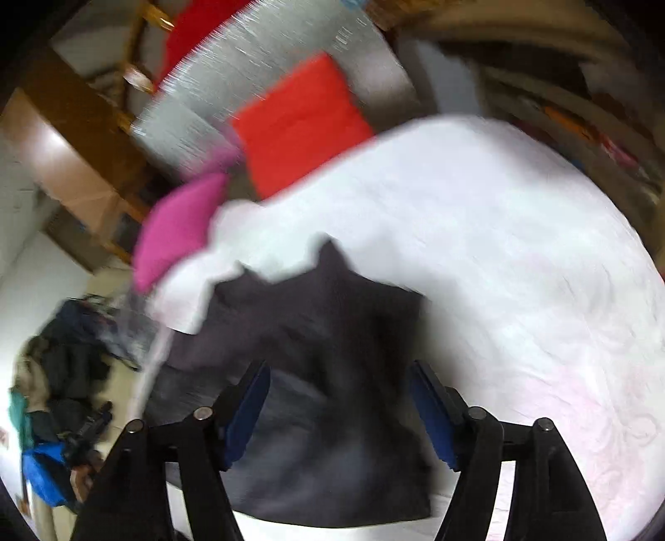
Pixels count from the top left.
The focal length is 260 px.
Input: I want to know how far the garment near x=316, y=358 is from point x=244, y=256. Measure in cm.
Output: 35.3 cm or so.
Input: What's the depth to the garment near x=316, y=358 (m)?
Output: About 0.243 m.
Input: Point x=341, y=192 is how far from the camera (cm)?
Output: Depth: 43.7 cm.
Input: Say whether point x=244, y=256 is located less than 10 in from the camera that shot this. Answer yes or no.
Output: no
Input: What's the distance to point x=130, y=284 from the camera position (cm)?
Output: Around 71.0 cm.
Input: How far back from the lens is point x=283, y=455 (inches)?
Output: About 7.7 in from the camera.
